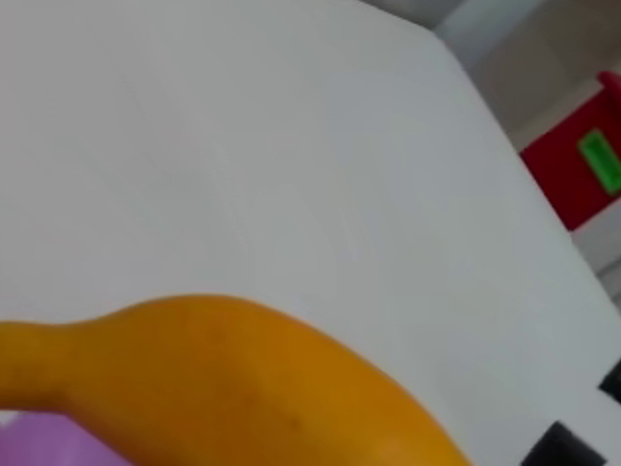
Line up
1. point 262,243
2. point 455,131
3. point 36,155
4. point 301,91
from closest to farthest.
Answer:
1. point 36,155
2. point 262,243
3. point 301,91
4. point 455,131

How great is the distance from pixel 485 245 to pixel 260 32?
0.17 metres

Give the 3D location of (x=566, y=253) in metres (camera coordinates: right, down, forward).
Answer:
(0.151, 0.012, 0.742)

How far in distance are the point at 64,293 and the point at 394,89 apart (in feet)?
1.20

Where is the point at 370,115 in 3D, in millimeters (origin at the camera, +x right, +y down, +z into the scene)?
(32, -63, 653)

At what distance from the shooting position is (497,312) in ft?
2.01

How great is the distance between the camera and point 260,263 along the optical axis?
0.47 m

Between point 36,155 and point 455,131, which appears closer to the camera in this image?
point 36,155

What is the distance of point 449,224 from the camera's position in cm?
63.9

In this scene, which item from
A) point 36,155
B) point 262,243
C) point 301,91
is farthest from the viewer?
point 301,91

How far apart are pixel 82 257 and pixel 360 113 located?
279 millimetres

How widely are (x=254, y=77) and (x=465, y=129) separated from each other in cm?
22.3

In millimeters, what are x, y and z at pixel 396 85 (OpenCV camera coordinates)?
(49, -86, 710)

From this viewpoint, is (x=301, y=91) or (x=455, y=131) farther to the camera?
(x=455, y=131)

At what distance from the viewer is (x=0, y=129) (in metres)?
0.40

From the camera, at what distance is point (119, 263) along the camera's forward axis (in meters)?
0.41

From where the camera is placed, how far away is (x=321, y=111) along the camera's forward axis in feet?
1.99

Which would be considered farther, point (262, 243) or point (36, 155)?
point (262, 243)

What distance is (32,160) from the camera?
403 mm

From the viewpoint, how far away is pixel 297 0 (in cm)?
66.6

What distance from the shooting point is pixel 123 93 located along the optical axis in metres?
0.47

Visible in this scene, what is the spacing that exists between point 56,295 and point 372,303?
18.5 centimetres

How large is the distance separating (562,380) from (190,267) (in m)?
0.26
